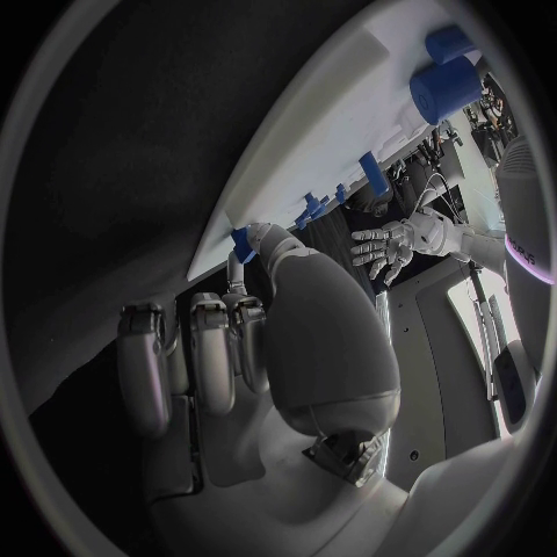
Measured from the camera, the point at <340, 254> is 67.5 in away.
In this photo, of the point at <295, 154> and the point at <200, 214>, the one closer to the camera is the point at <295, 154>.
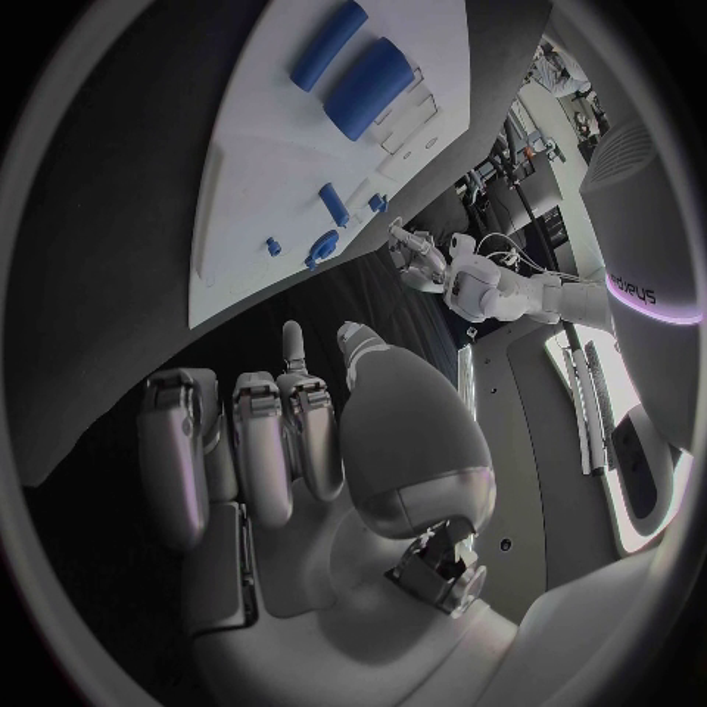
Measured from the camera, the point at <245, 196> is 4.4 in away.
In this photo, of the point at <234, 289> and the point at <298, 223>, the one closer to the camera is the point at <298, 223>.
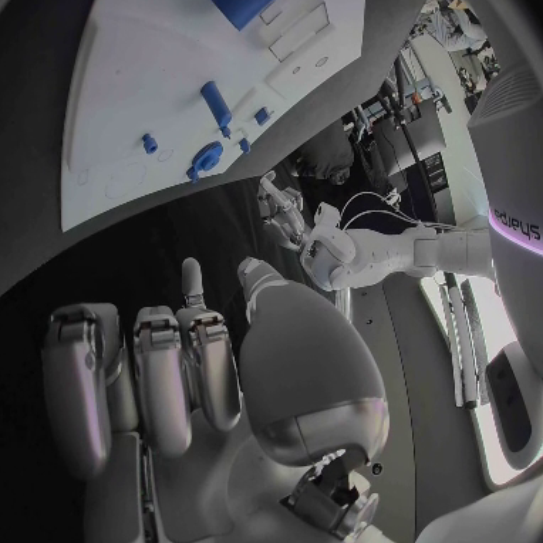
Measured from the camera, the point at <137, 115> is 4.5 in away.
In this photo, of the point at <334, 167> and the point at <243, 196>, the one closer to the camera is the point at <243, 196>.
